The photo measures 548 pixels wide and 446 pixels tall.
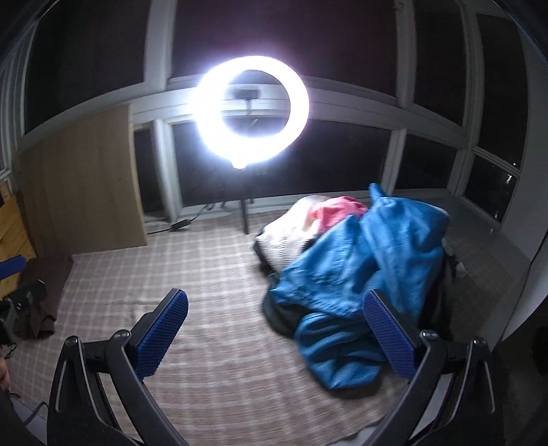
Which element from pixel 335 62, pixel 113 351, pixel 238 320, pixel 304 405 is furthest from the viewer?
pixel 335 62

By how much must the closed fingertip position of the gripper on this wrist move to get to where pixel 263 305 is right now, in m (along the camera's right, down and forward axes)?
(-0.020, 0.110, 0.260)

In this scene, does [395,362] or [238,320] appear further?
[238,320]

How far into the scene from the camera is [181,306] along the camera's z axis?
9.9 centimetres

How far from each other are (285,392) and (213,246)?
0.399m

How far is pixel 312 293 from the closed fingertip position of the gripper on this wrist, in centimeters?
22.2

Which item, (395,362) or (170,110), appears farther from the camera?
(170,110)

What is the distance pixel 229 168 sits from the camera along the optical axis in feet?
2.137

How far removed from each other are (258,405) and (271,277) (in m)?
0.251

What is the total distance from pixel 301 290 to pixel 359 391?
207 millimetres

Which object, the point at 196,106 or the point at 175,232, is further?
the point at 175,232

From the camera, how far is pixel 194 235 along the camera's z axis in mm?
582

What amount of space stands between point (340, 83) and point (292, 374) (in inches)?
31.39

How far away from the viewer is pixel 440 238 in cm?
32.0

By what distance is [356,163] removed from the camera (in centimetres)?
78.1

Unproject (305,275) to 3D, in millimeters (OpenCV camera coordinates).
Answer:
(54, 77, 347)

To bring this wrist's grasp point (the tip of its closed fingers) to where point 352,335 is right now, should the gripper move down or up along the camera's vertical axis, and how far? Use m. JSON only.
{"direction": "down", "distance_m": 0.125}

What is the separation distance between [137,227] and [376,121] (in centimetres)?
86.5

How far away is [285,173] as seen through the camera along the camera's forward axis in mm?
735

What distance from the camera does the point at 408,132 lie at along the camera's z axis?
2.228 feet

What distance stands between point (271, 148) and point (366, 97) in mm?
454

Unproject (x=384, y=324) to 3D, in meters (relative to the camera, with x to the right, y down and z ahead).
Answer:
(0.051, 0.044, 0.081)

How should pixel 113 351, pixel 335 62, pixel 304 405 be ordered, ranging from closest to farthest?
pixel 113 351 < pixel 304 405 < pixel 335 62

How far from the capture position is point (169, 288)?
415mm

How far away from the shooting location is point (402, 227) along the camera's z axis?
0.343 metres

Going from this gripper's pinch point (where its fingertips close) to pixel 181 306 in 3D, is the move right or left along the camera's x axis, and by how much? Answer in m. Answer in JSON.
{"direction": "left", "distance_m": 0.050}

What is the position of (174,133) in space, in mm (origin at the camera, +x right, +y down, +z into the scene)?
(-293, -287, 534)
